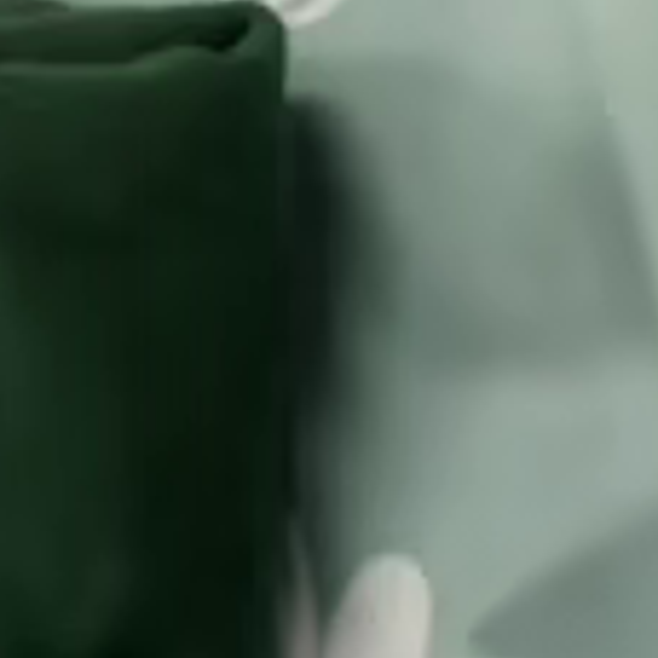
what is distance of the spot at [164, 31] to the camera 16.9 centimeters
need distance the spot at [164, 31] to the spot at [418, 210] 4.0 centimeters
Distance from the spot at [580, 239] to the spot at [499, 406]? 2.4 centimeters
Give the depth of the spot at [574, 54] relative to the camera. 14.1 centimeters
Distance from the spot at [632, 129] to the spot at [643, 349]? 2.3 centimeters
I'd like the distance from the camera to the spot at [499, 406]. 16.0 centimeters
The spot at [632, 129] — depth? 13.9 centimeters
